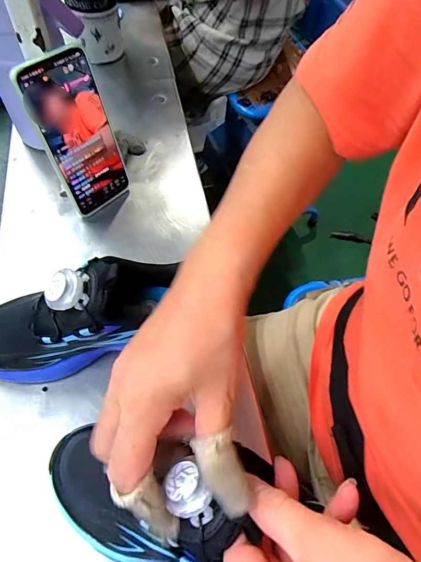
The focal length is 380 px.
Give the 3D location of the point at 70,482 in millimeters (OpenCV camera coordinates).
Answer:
(-97, 140, 266)

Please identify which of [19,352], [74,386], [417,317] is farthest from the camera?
[74,386]

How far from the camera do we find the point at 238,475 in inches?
7.93

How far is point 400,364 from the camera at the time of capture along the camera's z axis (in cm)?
21.4

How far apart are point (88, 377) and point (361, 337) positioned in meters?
0.233

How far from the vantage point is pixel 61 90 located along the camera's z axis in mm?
352

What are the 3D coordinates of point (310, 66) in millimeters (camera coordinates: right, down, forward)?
(69, -148, 256)

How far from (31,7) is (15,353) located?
0.282 meters

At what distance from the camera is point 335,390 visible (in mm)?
328

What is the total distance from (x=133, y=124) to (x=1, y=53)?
185 millimetres

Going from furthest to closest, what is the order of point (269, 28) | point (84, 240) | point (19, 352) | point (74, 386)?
point (269, 28) → point (84, 240) → point (74, 386) → point (19, 352)

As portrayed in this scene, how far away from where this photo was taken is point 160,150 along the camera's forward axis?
1.638 feet

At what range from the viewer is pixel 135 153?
495 millimetres

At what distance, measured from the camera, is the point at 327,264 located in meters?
0.593

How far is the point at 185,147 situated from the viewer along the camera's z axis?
0.511 meters

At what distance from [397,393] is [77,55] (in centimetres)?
38.0

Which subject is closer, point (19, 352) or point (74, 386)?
point (19, 352)

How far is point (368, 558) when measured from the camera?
0.525 feet

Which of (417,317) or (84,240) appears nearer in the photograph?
(417,317)

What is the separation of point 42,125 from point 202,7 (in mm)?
582

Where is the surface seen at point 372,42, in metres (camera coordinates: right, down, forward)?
(0.088, -0.130, 0.202)

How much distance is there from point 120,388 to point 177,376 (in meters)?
0.033

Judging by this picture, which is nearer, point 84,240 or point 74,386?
point 74,386
